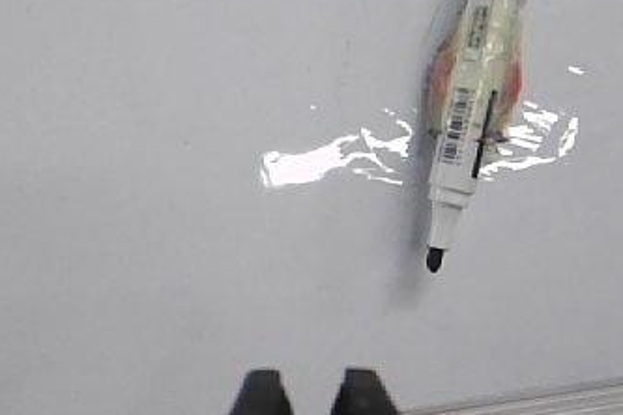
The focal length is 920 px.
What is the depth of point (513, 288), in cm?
30.2
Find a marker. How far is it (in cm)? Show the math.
Position in the image: (479, 66)
Edges: (442, 46), (518, 57)
Size in pixels = sqrt((518 - 442)**2 + (57 - 46)**2) = 77 px
Physical size ~ 2.3 cm
Distance = focal length * physical size / size in pixels = 920 * 2.3 / 77 = 27.5 cm
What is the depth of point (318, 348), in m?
0.293
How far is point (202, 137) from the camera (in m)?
0.290
